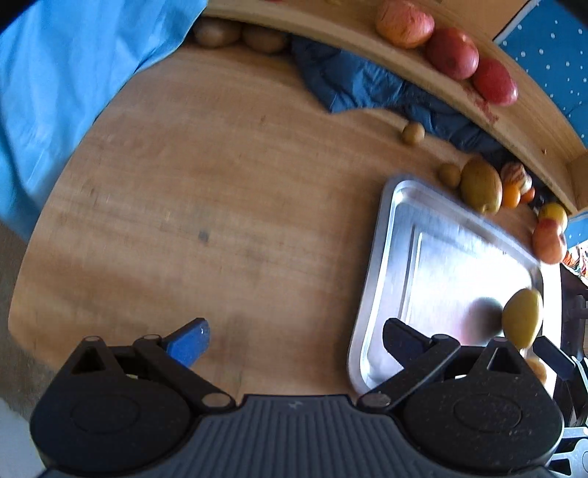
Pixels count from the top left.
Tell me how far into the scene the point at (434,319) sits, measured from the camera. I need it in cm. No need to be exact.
Roughly 22 centimetres.
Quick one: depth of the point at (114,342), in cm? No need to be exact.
Roughly 15 centimetres.
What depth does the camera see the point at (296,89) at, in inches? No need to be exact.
Roughly 10 inches.
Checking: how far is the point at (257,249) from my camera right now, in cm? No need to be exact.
Roughly 20 centimetres.
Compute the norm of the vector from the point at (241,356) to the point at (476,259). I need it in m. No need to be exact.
Roughly 0.26 metres.
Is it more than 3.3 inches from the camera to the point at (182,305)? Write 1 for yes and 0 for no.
1
